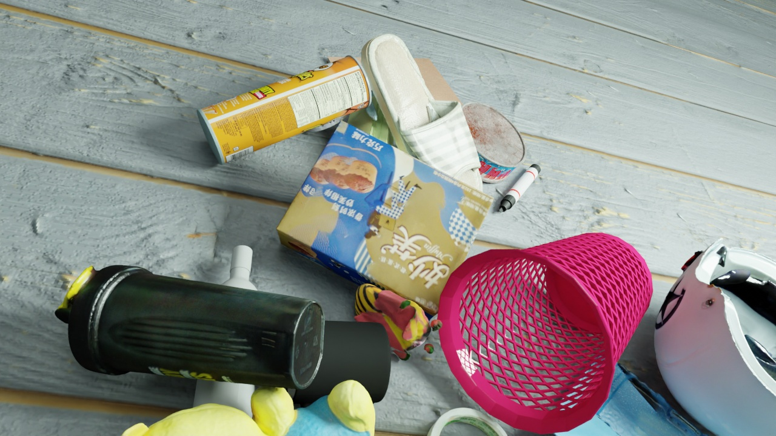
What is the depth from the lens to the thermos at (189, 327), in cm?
47.0
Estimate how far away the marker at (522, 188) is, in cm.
86.3
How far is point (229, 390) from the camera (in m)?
0.522
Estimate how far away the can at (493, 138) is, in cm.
87.6
